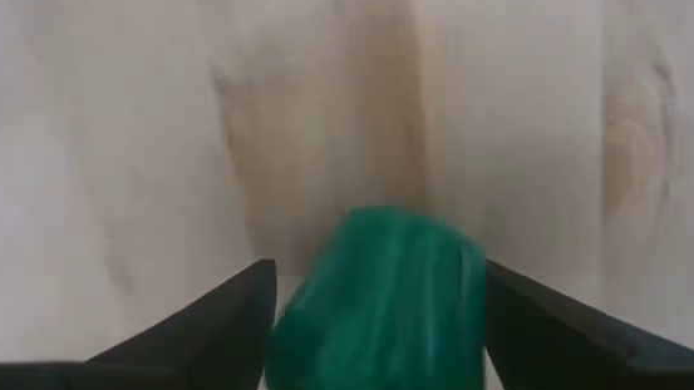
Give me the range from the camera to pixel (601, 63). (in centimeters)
Approximately 9.3 cm.

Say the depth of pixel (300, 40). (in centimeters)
That's 9.9 cm.

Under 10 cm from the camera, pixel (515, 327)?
Yes

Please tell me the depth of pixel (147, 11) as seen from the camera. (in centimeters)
Maybe 10.1 cm.

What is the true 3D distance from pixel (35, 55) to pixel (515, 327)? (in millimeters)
Somewhere around 137 mm.

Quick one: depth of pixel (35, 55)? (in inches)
Looks like 4.2 in.

